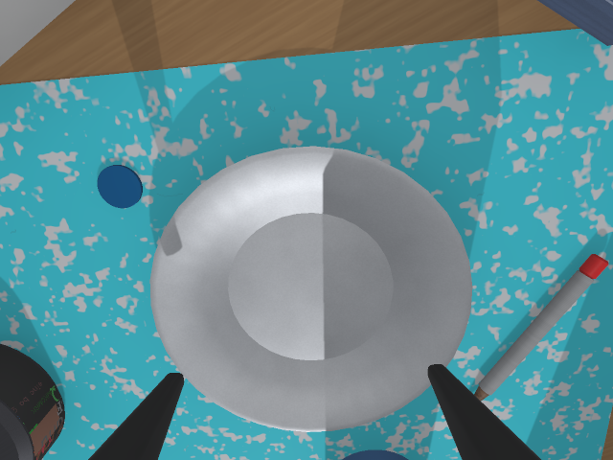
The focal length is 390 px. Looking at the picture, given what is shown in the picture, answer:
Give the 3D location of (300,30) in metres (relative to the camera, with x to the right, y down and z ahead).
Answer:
(-0.003, -0.082, 0.159)

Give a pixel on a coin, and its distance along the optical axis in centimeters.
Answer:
[120,186], 18.0 centimeters

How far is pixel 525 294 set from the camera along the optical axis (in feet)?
0.646

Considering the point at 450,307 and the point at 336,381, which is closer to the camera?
the point at 450,307

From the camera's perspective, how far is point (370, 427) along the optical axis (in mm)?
227

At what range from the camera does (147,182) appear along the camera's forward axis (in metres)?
0.181

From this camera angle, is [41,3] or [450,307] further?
[450,307]

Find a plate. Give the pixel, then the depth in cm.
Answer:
(310, 288), 19.3 cm

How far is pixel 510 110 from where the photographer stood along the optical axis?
168 mm

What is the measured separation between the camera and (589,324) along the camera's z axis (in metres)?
0.202

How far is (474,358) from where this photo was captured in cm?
21.0

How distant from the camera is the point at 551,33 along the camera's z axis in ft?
0.517

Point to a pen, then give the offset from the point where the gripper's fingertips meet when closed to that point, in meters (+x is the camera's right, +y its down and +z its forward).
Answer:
(541, 325), offset (0.118, -0.013, 0.032)

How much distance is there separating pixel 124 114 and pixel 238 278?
0.297ft

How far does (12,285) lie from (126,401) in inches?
3.47

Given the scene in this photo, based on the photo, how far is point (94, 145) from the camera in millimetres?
176

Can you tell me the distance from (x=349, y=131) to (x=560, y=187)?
10.1 centimetres

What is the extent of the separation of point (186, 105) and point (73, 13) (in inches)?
2.20

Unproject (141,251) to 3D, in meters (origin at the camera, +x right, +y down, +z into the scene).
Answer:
(-0.082, 0.011, 0.192)

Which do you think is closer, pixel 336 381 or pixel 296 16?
pixel 296 16
